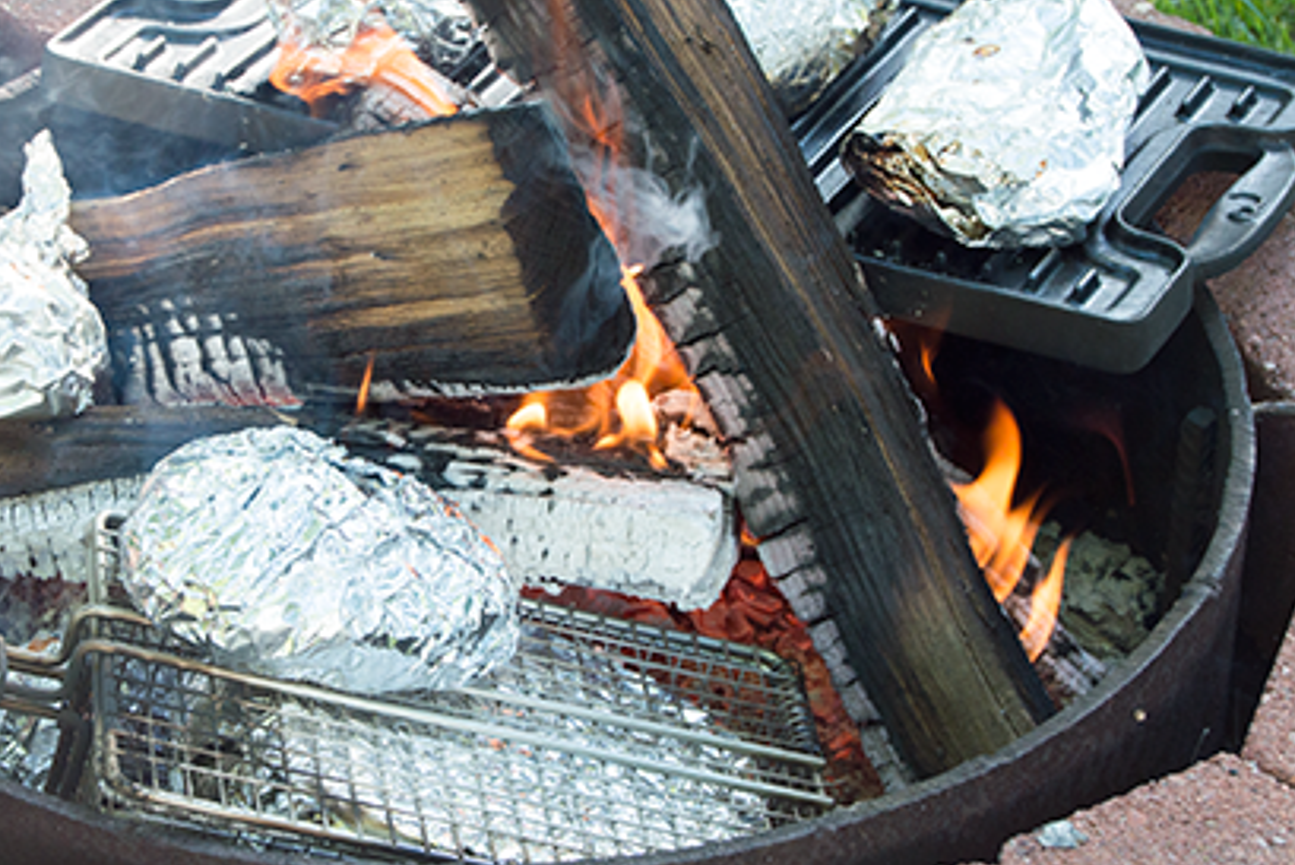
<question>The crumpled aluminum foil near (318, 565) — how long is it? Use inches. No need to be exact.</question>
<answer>5 inches.</answer>
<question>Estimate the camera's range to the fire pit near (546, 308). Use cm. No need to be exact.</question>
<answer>81 centimetres.</answer>
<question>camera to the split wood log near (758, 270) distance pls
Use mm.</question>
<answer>765 millimetres.</answer>
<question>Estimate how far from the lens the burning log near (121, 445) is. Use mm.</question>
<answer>843 millimetres.</answer>
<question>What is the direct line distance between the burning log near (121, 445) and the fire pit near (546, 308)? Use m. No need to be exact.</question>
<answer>0.17 metres.</answer>
